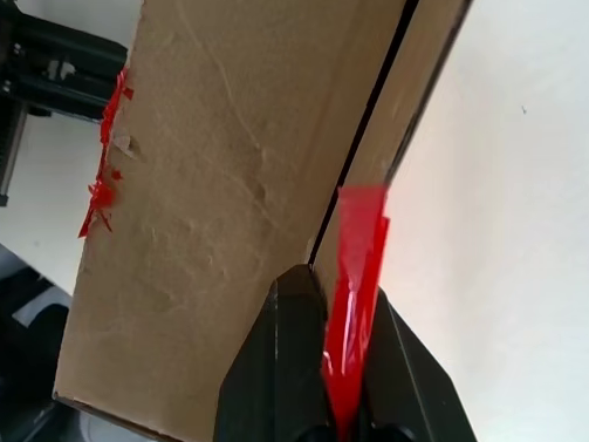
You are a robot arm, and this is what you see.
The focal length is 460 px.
(1) What is the distance between the camera and the spot at (x=295, y=256)? Give it in cm. Answer in JSON.
Solution: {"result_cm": 10.0}
(2) What is the distance between the camera and the spot at (x=8, y=141)? Give it in cm. Answer in JSON.
Solution: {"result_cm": 18.0}
(3) What is the distance between the camera and the spot at (x=286, y=183)? Give it in cm. Answer in JSON.
Solution: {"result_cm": 9.8}
(4) What is the distance between the camera and the spot at (x=360, y=9)? Give it in cm. Answer in JSON.
Solution: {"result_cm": 9.0}
(5) What is the distance between the camera and the spot at (x=137, y=100)? Give it in cm. Answer in JSON.
Solution: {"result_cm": 9.5}
(6) What is the distance between the camera and the spot at (x=143, y=429)? Give it in cm. Answer in JSON.
Solution: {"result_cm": 10.7}
(7) How far from the camera would you say the spot at (x=262, y=353) is? Give it in cm. Answer in JSON.
Solution: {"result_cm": 6.6}
